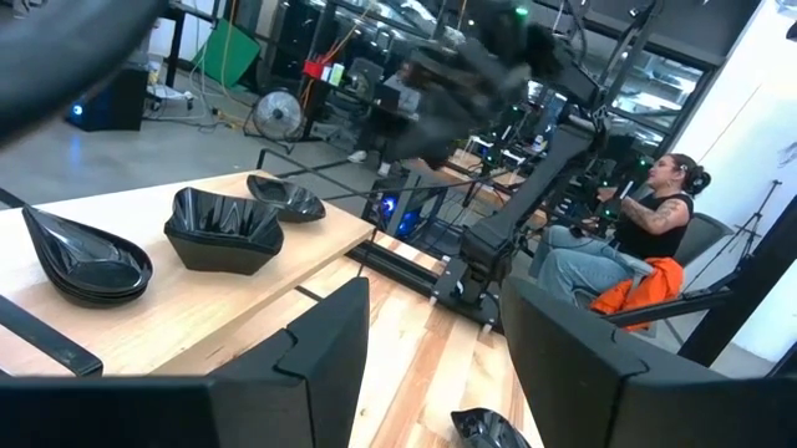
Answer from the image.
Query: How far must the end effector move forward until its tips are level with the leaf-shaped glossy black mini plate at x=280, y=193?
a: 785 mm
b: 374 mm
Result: b
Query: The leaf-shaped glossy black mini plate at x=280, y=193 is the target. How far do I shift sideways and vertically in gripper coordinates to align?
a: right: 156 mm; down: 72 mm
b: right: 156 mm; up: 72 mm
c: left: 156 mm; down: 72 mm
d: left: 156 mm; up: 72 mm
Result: c
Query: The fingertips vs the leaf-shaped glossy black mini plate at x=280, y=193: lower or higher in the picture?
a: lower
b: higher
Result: a
